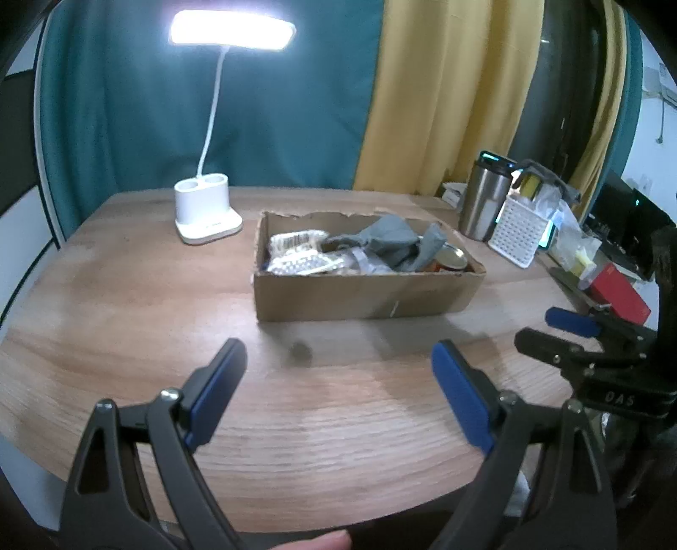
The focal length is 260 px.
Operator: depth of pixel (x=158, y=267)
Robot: I'd say 289 millimeters.
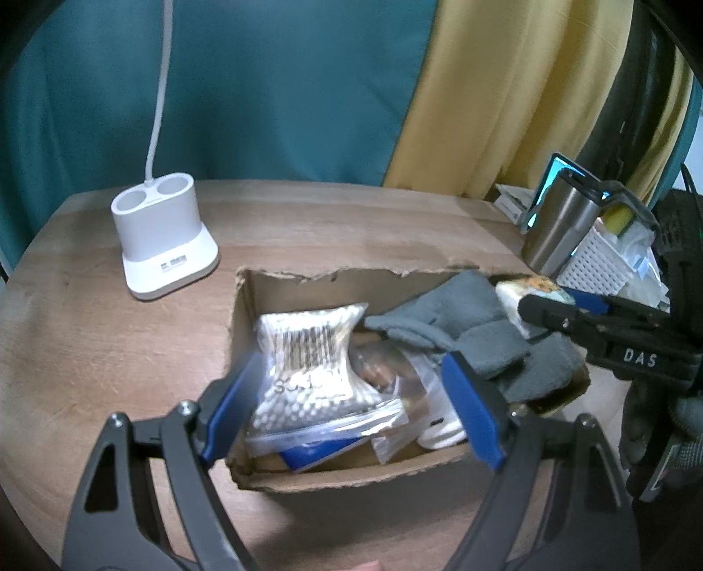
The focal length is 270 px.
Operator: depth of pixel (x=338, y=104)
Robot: I'd say 310 millimeters.
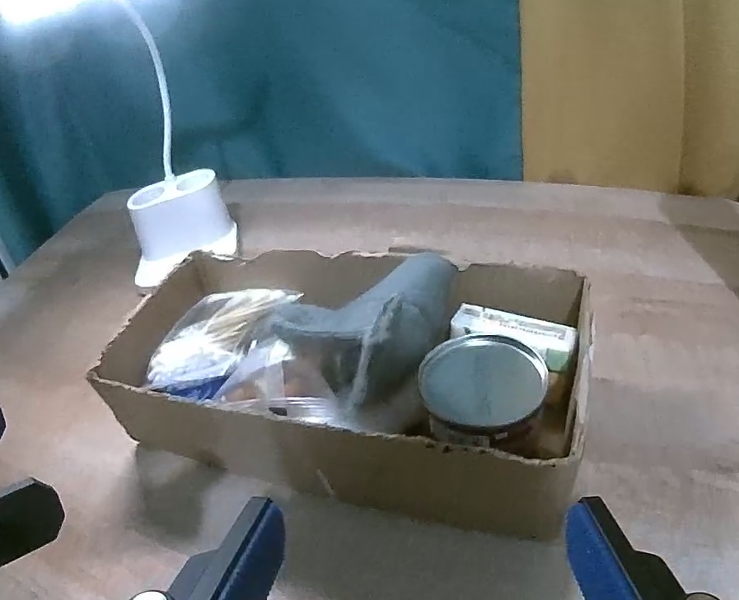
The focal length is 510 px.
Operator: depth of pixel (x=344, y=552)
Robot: I'd say 217 millimeters.
